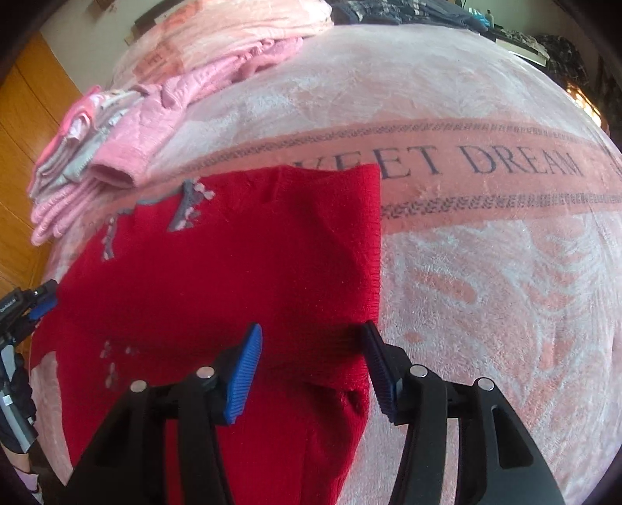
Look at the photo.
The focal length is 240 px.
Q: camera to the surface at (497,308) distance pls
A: Estimated at 117 mm.
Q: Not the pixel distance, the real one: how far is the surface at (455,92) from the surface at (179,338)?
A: They're about 421 mm apart.
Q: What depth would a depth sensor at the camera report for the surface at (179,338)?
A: Its depth is about 148 mm.
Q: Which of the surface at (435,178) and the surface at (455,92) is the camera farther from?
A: The farther one is the surface at (455,92).
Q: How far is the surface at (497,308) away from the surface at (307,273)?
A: The distance is about 127 mm.
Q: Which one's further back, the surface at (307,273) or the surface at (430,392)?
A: The surface at (307,273), by depth.
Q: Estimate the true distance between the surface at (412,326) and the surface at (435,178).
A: Close to 121 mm.
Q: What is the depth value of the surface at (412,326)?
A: The depth is 130 mm.
